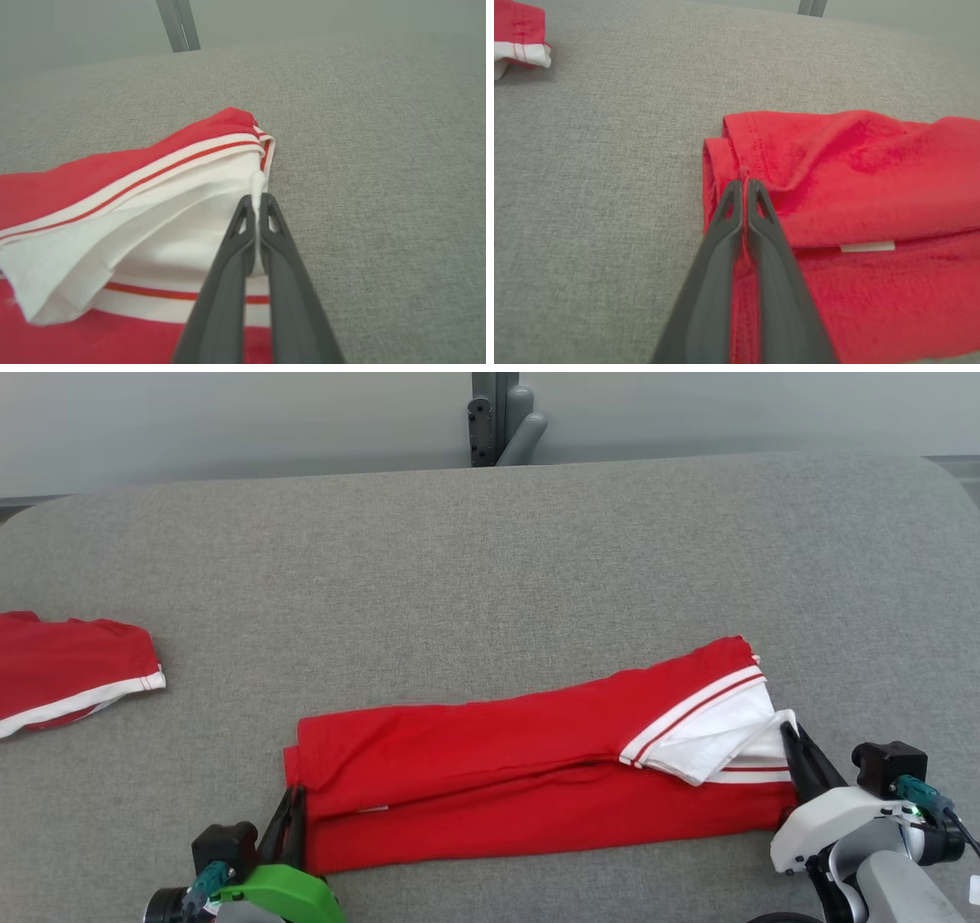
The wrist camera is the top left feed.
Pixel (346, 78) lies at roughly 23.8 centimeters from the camera.
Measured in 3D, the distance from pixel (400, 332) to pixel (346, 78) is 21.5 centimeters.
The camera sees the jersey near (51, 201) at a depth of 17.3 centimeters.
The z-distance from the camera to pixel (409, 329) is 11.0 centimeters.
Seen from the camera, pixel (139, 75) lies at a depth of 29.5 centimeters.
